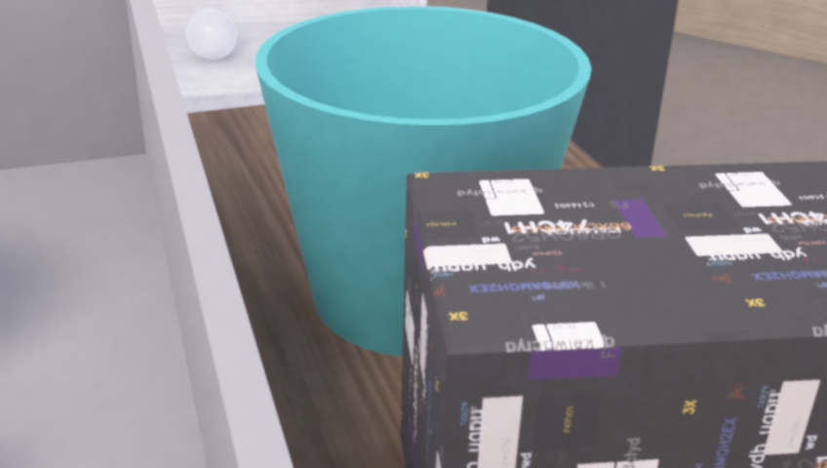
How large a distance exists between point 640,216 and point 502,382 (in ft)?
0.173

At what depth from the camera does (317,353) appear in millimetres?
269

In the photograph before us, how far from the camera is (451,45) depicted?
0.968 feet

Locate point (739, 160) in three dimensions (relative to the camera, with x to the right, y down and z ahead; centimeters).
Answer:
(82.2, -18.6, 243.2)

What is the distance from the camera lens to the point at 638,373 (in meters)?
0.156

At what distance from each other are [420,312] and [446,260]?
0.017m

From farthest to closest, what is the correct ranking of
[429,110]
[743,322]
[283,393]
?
1. [429,110]
2. [283,393]
3. [743,322]

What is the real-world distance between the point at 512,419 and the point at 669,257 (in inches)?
1.70

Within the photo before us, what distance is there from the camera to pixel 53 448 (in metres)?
0.230

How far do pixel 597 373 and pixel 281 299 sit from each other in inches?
6.02

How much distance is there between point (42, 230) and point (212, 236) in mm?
164

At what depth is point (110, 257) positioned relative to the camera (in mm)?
304

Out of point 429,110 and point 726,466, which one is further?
point 429,110

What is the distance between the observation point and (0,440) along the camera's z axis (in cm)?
23.2

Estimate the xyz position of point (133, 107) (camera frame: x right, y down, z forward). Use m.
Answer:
(-0.104, -0.047, 0.358)

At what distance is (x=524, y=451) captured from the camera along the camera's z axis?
0.533ft

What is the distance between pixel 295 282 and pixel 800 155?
7.892 feet

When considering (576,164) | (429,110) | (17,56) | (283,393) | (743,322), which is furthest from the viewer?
(576,164)

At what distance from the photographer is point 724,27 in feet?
10.482

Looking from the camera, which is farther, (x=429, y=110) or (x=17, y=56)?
(x=17, y=56)

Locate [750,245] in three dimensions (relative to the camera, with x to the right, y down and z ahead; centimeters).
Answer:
(6.3, 0.2, 18.0)

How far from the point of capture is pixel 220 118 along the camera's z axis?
40.6 centimetres
